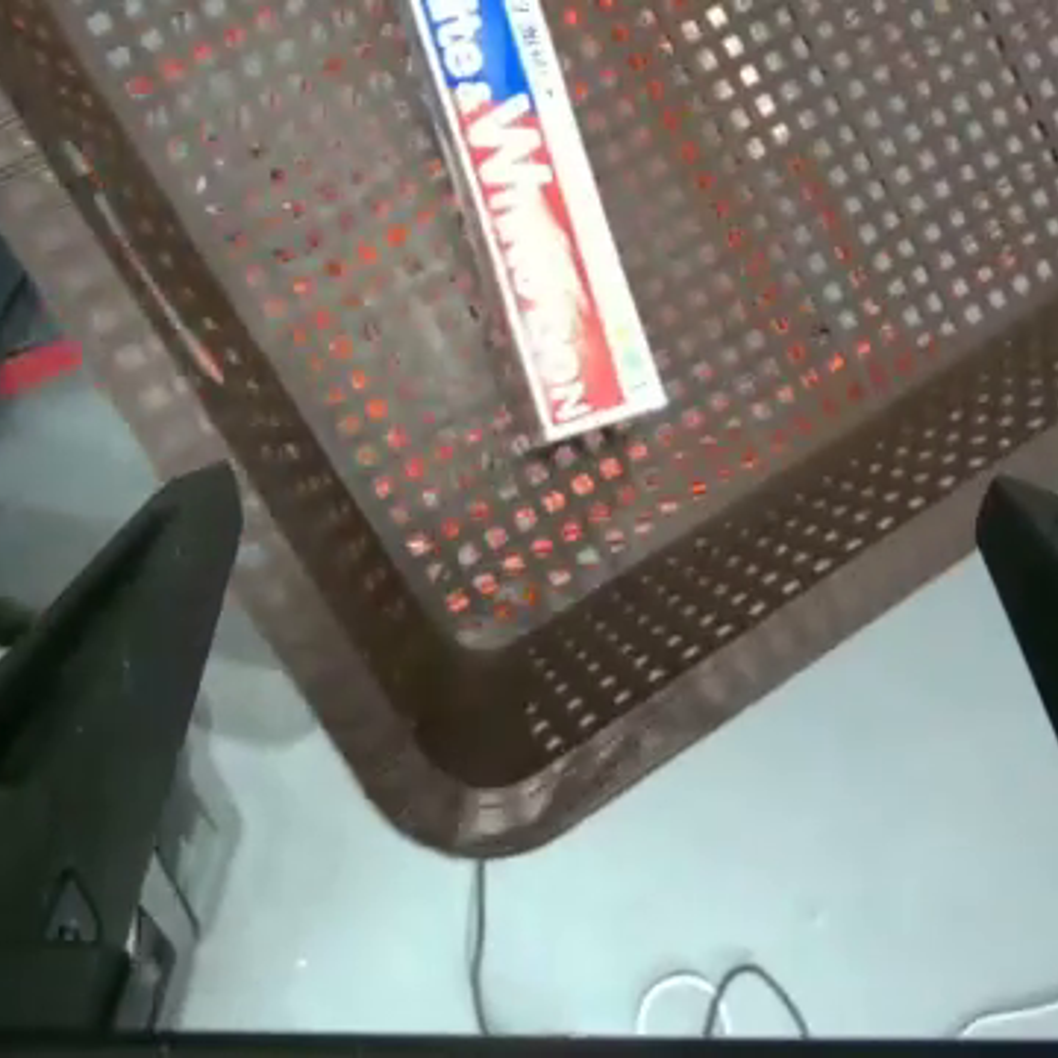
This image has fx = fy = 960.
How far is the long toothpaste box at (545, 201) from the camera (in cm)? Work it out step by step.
Real span ~ 3.7 cm
Edge pixels: (479, 223), (596, 185)
Span in the image = sqrt((596 - 479)**2 + (223 - 185)**2) = 123 px
Distance = focal length * real span / span in the image = 960 * 3.7 / 123 = 28.9 cm
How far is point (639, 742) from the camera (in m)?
0.25
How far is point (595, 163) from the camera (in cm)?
31.3
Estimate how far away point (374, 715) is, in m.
0.25
